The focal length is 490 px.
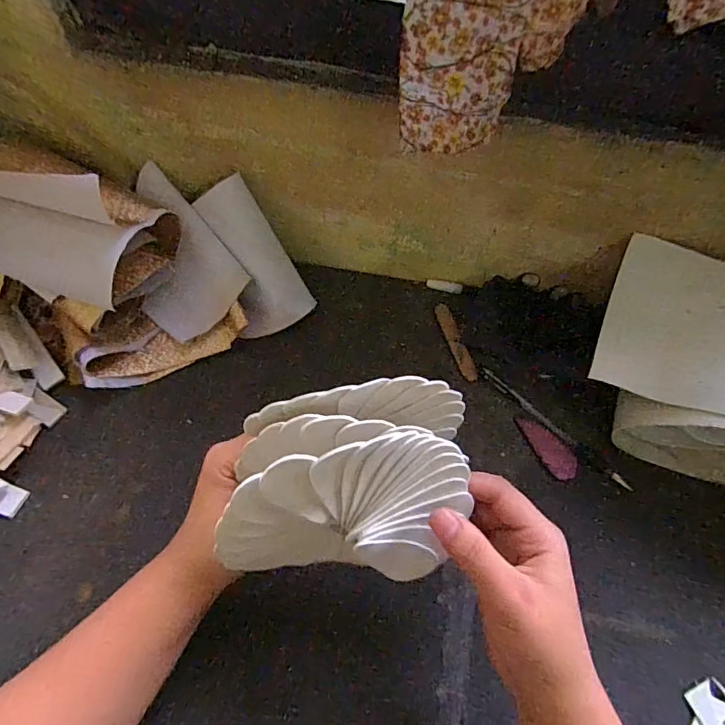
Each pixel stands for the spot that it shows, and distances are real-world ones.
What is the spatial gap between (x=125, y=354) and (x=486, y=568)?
35.6cm

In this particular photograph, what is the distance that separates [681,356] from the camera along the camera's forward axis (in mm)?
387

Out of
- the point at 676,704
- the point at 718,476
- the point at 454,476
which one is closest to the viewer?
the point at 454,476

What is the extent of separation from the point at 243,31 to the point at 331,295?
227 mm

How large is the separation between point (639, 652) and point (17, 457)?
0.491 m

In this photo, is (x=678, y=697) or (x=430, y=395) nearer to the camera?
(x=430, y=395)

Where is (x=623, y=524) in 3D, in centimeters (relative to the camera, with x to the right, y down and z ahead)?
(21.0, 13.0, 39.3)

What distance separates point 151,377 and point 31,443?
10.4cm

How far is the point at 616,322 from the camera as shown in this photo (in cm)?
40.4

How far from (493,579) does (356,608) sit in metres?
0.157

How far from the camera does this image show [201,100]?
1.326 ft

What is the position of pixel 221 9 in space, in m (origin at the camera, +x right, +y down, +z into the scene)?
(-0.104, -0.261, 0.362)

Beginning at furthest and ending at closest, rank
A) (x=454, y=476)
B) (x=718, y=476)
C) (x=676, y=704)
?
(x=718, y=476)
(x=676, y=704)
(x=454, y=476)

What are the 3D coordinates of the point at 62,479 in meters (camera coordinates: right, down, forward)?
(-0.241, 0.094, 0.393)

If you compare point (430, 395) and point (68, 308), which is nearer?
point (430, 395)

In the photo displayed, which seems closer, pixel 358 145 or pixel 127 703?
pixel 127 703

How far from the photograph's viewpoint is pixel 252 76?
386 mm

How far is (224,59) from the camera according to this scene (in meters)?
0.383

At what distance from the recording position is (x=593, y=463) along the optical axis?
0.415 m

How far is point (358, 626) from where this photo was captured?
1.180 ft

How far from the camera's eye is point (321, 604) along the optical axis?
0.365 m

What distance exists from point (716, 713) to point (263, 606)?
31.5 centimetres

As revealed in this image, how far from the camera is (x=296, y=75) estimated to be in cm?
37.9
